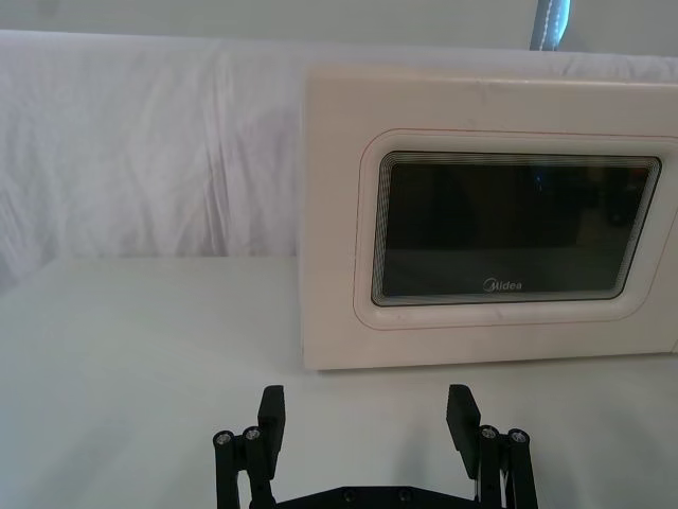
Input: How far does the door at (510, 228) lie from the point of view of this shot?
Output: 0.336 m
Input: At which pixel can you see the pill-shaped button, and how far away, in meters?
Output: Not in the image
